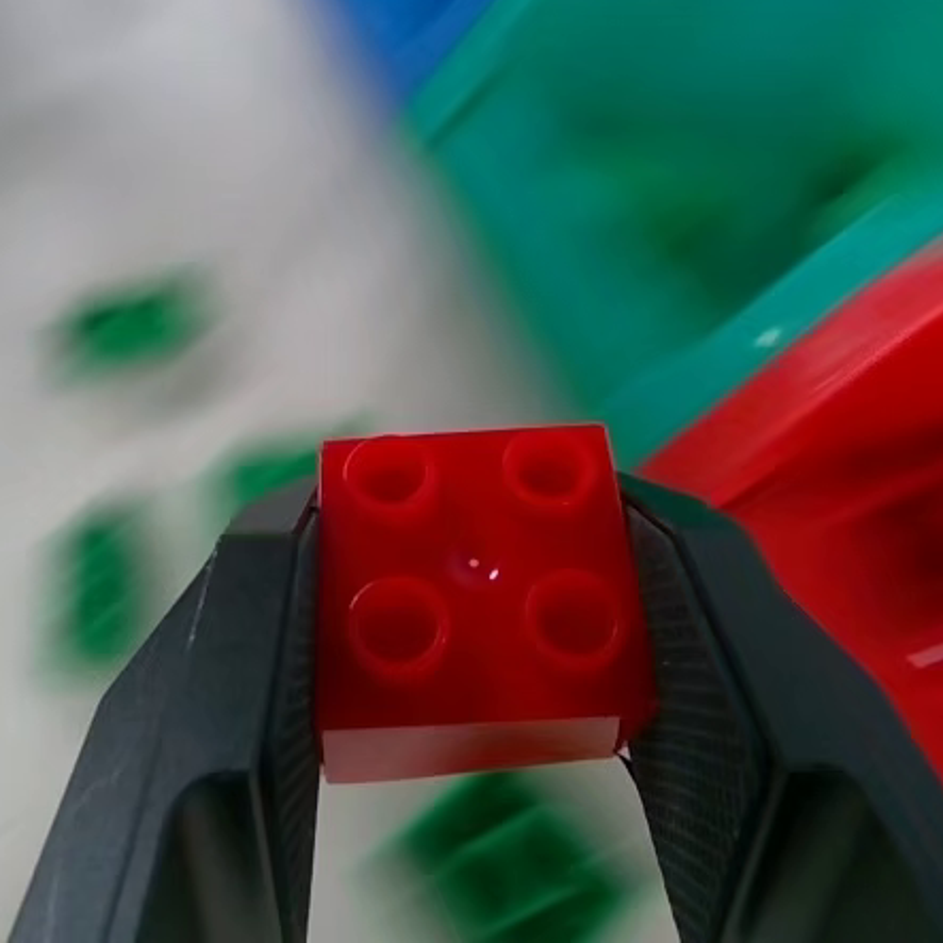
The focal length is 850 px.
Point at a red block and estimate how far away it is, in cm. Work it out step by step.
Pixel: (484, 635)
Opposite edges: (457, 433), (490, 766)
Size in pixels = sqrt((490 - 457)**2 + (766 - 433)**2) = 335 px
Real size ~ 3.4 cm
Distance from the camera = focal length * real size / size in pixels = 850 * 3.4 / 335 = 8.6 cm
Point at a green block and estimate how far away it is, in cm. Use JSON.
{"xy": [516, 878], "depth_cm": 15.0}
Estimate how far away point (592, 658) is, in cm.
7.7
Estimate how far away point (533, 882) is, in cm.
15.0
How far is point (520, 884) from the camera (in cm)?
15.0
